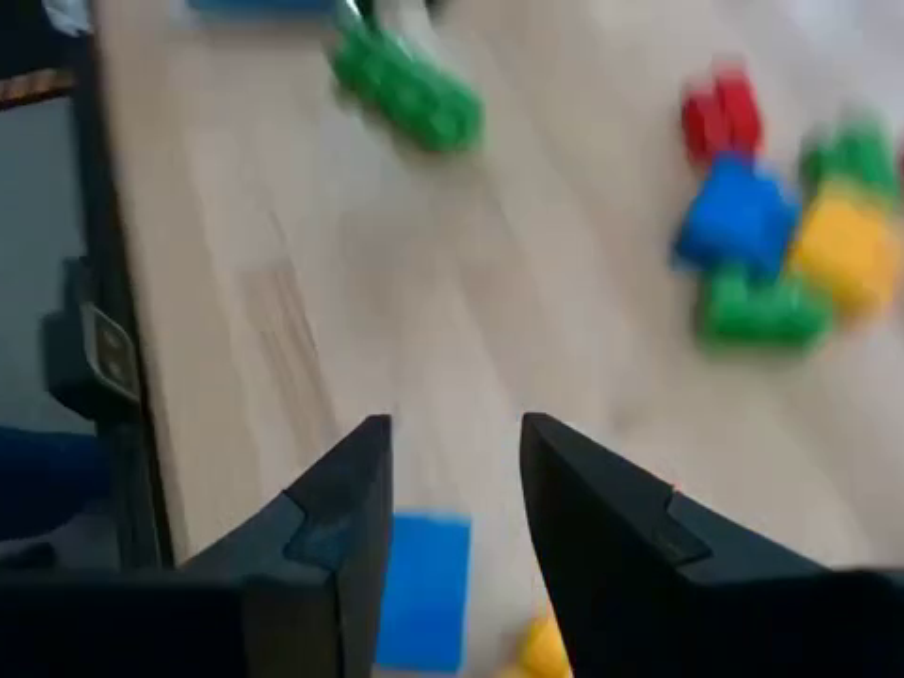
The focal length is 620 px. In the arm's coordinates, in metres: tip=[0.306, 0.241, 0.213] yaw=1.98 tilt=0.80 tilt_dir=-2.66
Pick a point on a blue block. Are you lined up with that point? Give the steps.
Blue block: pixel (422, 584)
Where the gripper would land if lowered straight down: (464, 555)
Gap right in the image ≈ -0.019 m
Gap up in the image ≈ -0.013 m
Image right, in the arm's axes = (cos(yaw), sin(yaw)) = (cos(1.98), sin(1.98)) = (-0.398, 0.917)
Image up, in the arm's axes = (-sin(yaw), cos(yaw)) = (-0.917, -0.398)
Move = gap right × image right + gap up × image up = -0.019 × (-0.398, 0.917) + (-0.013) × (-0.917, -0.398) = (0.019, -0.012) m
Target = tip + move = (0.306, 0.241) + (0.019, -0.012) = (0.325, 0.229) m
Length of the move = √(0.019² + (-0.012)²) = 0.022 m
Lined up (within 0.02 m)? 0.022 ≥ 0.02, so no
